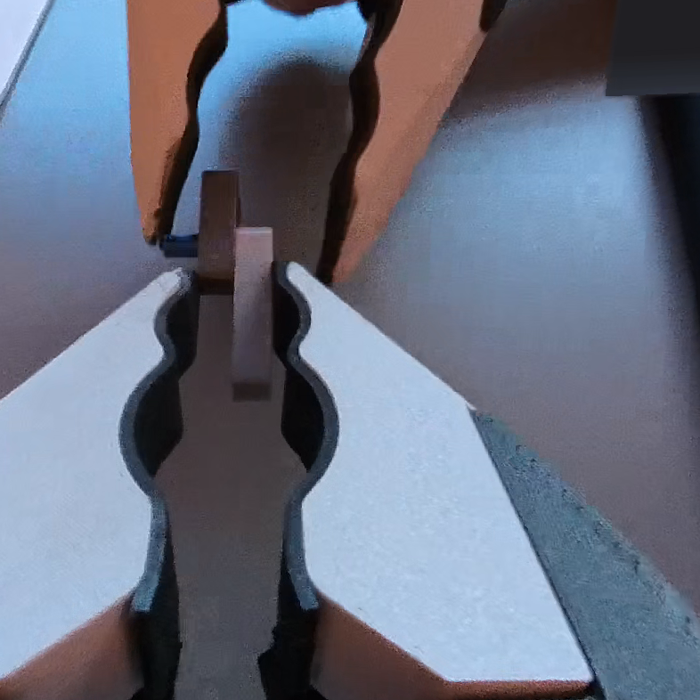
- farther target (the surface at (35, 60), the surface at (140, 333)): the surface at (35, 60)
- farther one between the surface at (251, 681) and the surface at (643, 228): the surface at (643, 228)
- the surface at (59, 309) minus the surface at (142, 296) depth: 7.2 centimetres
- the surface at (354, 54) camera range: 26.6 centimetres
